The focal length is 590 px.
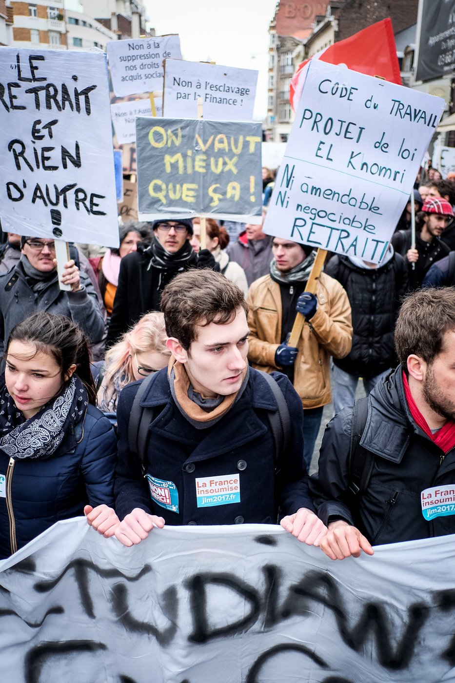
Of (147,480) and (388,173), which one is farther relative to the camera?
(388,173)

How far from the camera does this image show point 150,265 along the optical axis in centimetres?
420

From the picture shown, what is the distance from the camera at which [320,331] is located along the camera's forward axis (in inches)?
137

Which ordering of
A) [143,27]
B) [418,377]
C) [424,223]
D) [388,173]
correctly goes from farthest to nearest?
[143,27], [424,223], [388,173], [418,377]

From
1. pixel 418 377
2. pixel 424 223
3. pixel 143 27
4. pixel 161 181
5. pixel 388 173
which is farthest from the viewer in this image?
pixel 143 27

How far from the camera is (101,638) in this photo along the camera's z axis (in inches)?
75.0

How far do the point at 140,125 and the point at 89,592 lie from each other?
293 cm

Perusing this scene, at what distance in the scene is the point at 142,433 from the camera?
80.6 inches

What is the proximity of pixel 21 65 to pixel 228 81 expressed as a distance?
275cm

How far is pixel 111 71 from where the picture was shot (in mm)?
6648

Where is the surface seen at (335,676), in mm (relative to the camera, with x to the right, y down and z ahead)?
(342, 1057, 1849)

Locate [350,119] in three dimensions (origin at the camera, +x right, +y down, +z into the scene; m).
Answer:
(0.65, -1.18, 3.12)

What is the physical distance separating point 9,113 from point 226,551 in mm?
2424

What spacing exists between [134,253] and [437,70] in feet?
51.3

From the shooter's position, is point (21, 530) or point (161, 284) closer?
point (21, 530)

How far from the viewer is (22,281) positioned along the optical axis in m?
3.59

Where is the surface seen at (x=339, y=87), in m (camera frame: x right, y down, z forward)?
(0.59, -1.33, 3.08)

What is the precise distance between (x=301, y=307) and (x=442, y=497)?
1637 mm

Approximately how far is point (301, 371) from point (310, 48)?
5308 cm

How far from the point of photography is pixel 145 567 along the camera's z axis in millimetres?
1890

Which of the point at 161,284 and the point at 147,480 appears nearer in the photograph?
the point at 147,480

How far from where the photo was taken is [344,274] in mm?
4691

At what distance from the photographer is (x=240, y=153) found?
3846 mm
